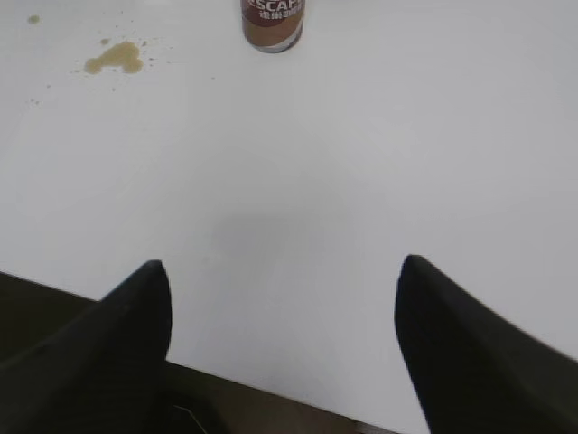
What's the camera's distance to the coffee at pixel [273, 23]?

38.0 cm

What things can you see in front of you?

I see a white tabletop with a small brownish spill, part of a brown container with lettering, and my two dark gripper fingers.

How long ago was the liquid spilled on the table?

I can't tell from a photo when the spill happened.

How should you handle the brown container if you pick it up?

Grip it gently and keep it upright.

